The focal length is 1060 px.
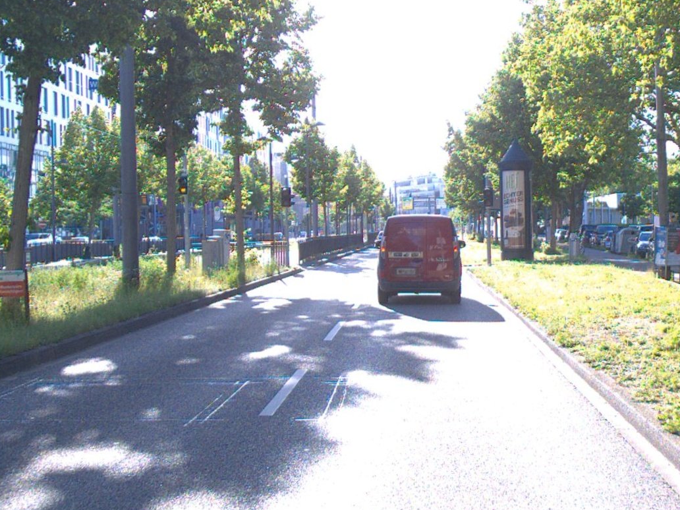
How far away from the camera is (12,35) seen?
43.8 feet

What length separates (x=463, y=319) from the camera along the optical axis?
17.9 metres

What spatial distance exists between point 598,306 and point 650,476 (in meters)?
11.0

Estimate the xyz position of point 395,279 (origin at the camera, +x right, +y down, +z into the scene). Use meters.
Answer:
(1.10, 0.45, 21.18)

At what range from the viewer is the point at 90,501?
6245mm

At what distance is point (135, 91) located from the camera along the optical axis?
22000 mm

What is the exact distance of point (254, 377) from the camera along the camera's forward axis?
1122 cm

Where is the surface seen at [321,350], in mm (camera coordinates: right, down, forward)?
(-230, 1156, 13543)

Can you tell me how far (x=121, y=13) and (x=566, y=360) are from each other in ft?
23.6

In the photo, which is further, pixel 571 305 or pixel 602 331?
pixel 571 305

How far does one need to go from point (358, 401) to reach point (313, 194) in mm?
45633

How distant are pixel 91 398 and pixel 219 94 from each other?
77.4 ft

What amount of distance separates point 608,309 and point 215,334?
6.19m

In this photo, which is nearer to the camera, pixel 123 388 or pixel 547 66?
pixel 123 388

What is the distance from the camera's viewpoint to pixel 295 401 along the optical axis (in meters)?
9.54

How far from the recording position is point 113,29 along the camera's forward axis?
15625 mm

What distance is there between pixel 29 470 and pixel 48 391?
3.36 metres

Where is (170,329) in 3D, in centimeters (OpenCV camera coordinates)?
(-259, 109, 1675)

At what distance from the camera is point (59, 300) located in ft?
63.8

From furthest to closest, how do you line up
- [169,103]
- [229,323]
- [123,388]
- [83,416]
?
1. [169,103]
2. [229,323]
3. [123,388]
4. [83,416]

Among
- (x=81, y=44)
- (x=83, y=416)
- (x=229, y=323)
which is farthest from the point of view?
(x=229, y=323)

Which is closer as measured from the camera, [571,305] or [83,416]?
[83,416]

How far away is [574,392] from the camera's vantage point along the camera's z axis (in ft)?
32.7
